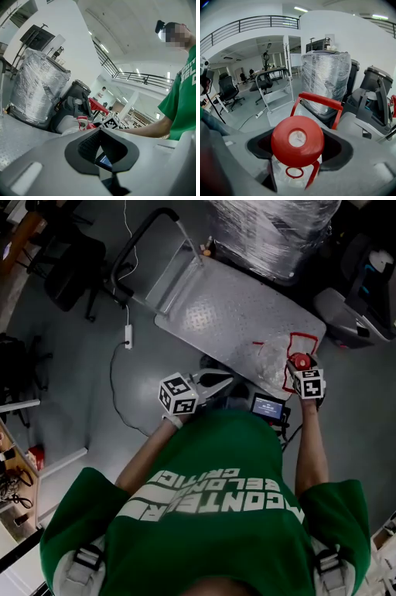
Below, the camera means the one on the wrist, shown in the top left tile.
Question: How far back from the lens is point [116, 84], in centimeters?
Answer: 408.5 cm

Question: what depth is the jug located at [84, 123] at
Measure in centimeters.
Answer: 95.5 cm

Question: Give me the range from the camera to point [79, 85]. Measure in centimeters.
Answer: 151.5 cm

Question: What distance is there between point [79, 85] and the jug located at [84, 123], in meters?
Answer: 0.962 m

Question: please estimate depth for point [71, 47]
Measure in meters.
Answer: 1.659 m

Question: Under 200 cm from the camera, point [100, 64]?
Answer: No

